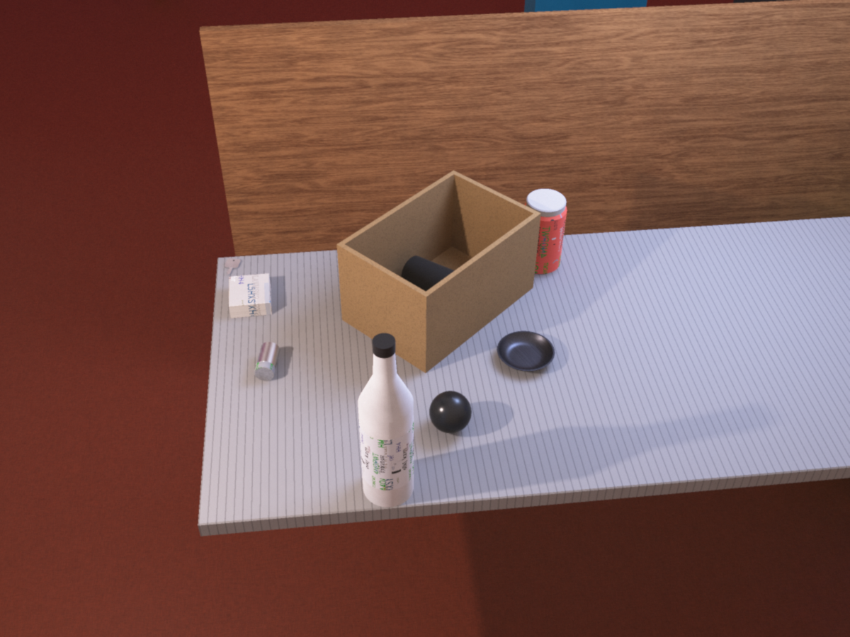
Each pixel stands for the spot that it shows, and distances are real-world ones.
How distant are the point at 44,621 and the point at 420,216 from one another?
47.05 inches

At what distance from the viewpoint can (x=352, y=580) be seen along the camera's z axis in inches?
83.83

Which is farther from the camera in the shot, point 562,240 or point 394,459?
point 562,240

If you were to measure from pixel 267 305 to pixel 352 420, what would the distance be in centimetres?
30.2

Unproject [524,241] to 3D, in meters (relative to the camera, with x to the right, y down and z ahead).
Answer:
(0.173, -0.134, 1.676)

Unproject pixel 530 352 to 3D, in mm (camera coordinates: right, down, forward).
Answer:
(181, 58, 1655)

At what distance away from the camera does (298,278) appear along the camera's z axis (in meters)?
1.805

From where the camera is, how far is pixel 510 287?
171.5cm

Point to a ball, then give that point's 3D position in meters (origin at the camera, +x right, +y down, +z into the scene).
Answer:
(450, 412), at (0.039, 0.144, 1.478)

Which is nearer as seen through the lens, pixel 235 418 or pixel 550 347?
pixel 235 418

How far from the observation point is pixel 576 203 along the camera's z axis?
2.292m

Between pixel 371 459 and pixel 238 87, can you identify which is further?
pixel 238 87

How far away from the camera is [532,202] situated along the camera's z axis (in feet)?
5.697

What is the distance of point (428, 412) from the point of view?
1.555m

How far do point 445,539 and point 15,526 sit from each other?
39.14 inches

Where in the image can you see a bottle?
(386, 429)

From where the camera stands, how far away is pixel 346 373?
162.0 cm

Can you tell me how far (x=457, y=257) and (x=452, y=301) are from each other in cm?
28.6

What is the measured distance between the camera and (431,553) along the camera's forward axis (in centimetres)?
218.2
